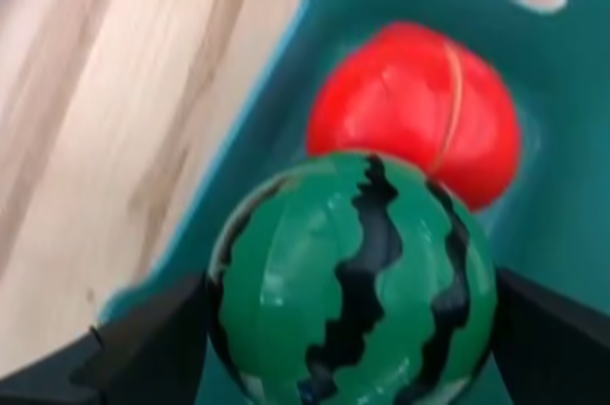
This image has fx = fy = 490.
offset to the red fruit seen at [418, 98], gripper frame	right: 0.7 inches, up: 1.5 inches and forward: 1.0 inches
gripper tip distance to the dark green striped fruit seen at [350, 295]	1.3 inches
